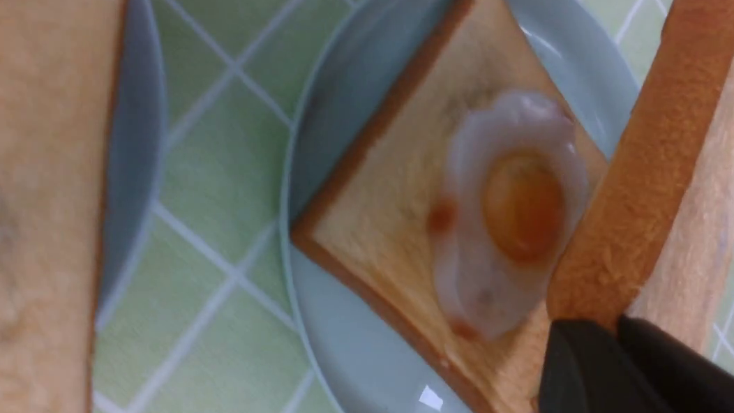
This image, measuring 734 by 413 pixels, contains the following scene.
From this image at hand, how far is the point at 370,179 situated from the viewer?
0.615 feet

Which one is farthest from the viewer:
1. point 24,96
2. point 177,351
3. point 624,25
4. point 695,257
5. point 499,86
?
point 624,25

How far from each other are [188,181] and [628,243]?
0.118 meters

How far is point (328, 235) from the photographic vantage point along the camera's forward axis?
178mm

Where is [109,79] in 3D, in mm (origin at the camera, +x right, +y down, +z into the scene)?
(-56, -28, 136)

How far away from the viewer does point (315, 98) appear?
0.626 feet

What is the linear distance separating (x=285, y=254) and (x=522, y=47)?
11.6cm

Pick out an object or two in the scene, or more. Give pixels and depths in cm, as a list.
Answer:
- square base toast slice (385, 231): 19.0 cm
- orange yolk (518, 211): 22.0 cm

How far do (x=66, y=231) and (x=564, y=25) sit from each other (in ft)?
0.665

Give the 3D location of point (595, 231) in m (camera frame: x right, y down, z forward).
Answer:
(0.046, 0.005, 0.128)

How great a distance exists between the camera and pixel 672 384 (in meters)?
0.096

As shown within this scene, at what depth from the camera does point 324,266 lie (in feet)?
0.625

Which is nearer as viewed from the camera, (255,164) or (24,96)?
(24,96)

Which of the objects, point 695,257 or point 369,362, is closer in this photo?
point 695,257

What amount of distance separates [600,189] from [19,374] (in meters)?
0.125

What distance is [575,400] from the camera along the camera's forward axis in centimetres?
9.6

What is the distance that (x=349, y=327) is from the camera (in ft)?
0.676

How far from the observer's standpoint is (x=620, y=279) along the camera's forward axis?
12.0 cm
